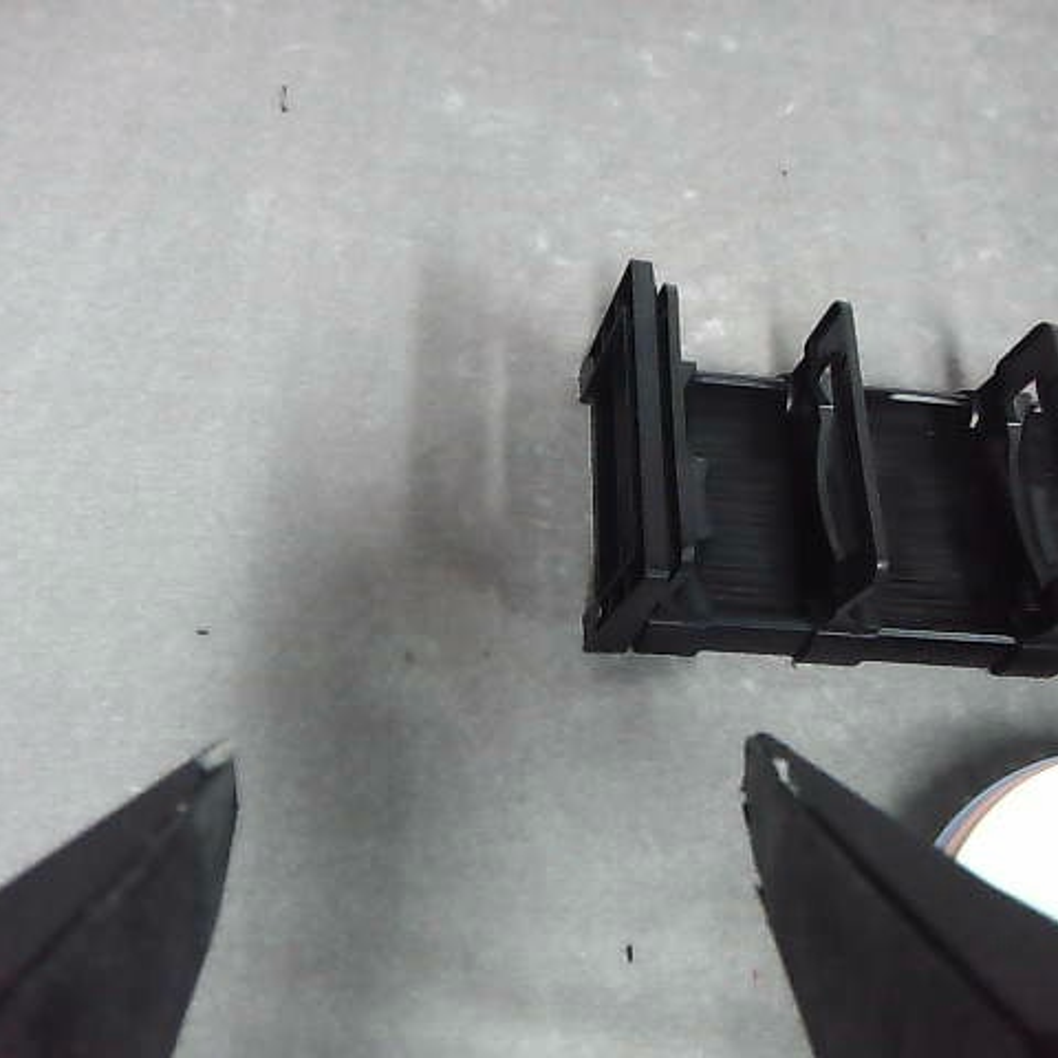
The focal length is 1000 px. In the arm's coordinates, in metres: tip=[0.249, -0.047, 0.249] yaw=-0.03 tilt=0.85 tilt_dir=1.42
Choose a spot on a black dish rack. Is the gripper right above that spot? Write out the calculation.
Black dish rack: at (812, 516)
Going straight down, the gripper lands at: (400, 951)
Offset right in the picture ~ 0.153 m
Offset up in the picture ~ 0.156 m
Picture right, in the arm's axes = (cos(yaw), sin(yaw)) = (cos(-0.03), sin(-0.03)) = (1.000, -0.030)
Picture up, in the arm's axes = (-sin(yaw), cos(yaw)) = (0.030, 1.000)
Move = offset right * picture right + offset up * picture up = 0.153 * (1.000, -0.030) + 0.156 * (0.030, 1.000) = (0.158, 0.151) m
New position = tip + move = (0.249, -0.047) + (0.158, 0.151) = (0.407, 0.104) m
Distance to move = sqrt(0.158**2 + 0.151**2) = 0.219 m
Lined up (within 0.02 m)? 0.219 >= 0.02, so no
